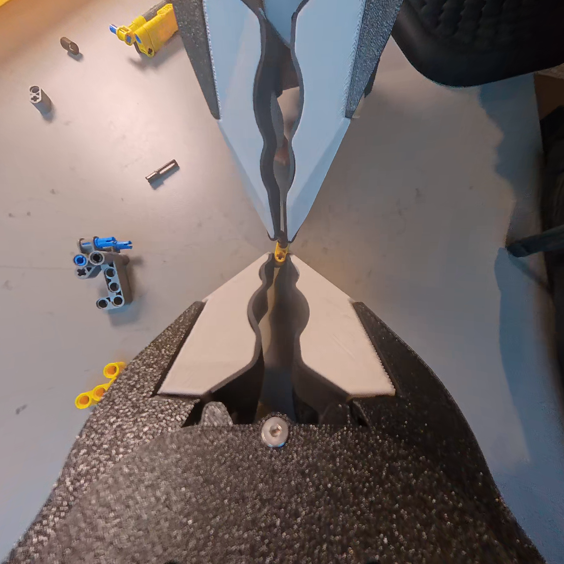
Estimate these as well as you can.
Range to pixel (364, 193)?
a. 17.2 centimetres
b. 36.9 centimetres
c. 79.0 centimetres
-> a. 17.2 centimetres
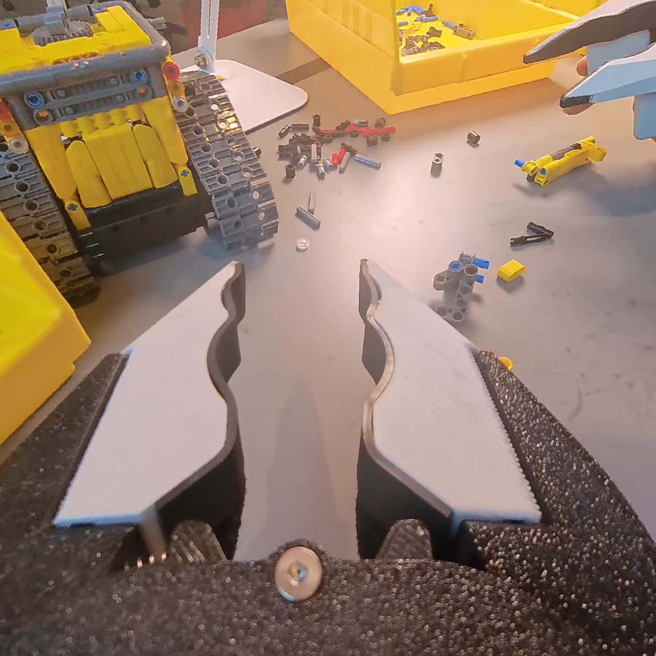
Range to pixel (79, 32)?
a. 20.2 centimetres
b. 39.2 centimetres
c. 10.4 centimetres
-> a. 20.2 centimetres
